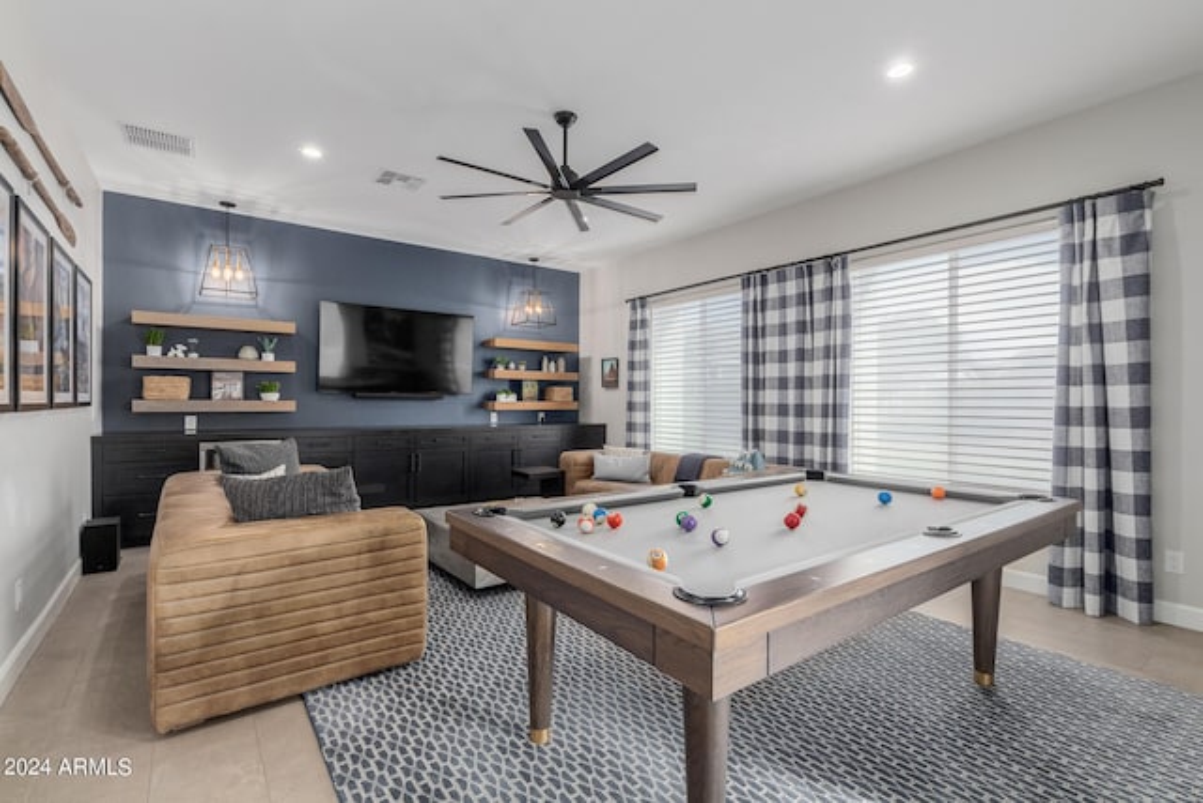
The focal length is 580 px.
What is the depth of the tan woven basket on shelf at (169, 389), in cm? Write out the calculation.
Edge pixels: (142, 387), (190, 387)
Real span ≈ 39.6 cm
Span in pixels = 190 - 142 = 48 px
Depth = focal length × real span / span in pixels = 580 × 39.6 / 48 = 478.5 cm
